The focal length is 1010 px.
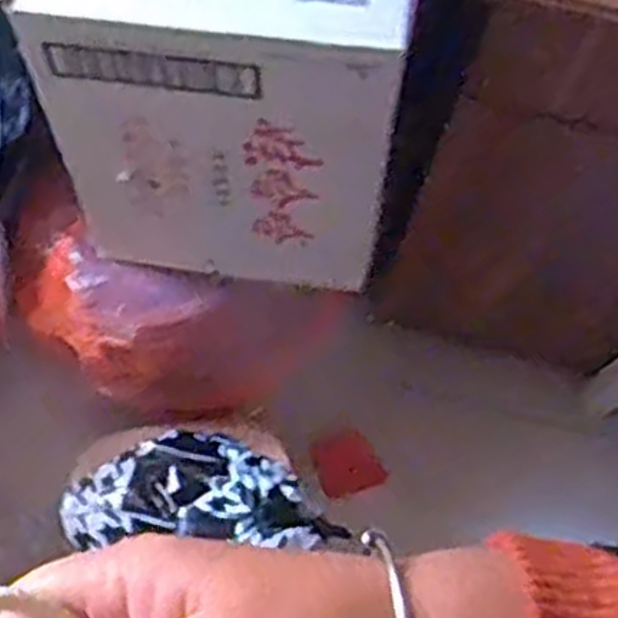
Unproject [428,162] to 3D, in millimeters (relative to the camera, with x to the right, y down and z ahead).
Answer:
(124, -155, 1082)

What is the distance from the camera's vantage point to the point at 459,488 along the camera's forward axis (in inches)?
52.34

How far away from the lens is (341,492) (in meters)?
1.30

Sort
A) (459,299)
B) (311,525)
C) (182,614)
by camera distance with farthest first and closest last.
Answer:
(459,299) → (311,525) → (182,614)

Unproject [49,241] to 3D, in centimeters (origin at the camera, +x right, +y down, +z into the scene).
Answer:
(-26.1, -6.8, 98.8)

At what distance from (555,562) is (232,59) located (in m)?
0.43

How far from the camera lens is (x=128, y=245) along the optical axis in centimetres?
90.1

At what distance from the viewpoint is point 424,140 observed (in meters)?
1.05

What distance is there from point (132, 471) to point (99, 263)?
0.21m

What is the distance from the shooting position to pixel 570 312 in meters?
1.21

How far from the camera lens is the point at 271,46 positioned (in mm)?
629

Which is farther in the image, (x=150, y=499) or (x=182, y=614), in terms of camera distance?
(x=150, y=499)

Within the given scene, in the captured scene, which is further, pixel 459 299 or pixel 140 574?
pixel 459 299

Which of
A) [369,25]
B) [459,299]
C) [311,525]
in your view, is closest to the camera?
[369,25]

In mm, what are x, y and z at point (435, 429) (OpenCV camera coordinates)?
(161, 156, 1324)

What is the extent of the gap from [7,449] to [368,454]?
457 millimetres

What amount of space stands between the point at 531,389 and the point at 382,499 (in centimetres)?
23.5

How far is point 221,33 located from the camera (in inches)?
24.36

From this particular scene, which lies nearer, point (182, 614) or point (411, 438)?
point (182, 614)

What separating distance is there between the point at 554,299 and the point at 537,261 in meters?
0.07

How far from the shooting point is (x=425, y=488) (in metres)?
1.33

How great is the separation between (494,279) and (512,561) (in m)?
0.91

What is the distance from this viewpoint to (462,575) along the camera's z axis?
12.31 inches
